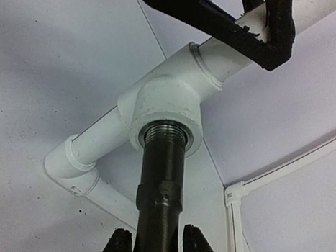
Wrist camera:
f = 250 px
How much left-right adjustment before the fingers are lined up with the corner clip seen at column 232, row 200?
Right by 0.156 meters
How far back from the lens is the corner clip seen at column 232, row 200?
0.472 meters
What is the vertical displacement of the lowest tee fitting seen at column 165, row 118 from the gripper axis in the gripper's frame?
Up by 0.034 meters
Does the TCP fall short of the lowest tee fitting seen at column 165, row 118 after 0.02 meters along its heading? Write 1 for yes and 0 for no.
1
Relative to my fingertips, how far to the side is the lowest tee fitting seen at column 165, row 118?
Right by 0.002 meters
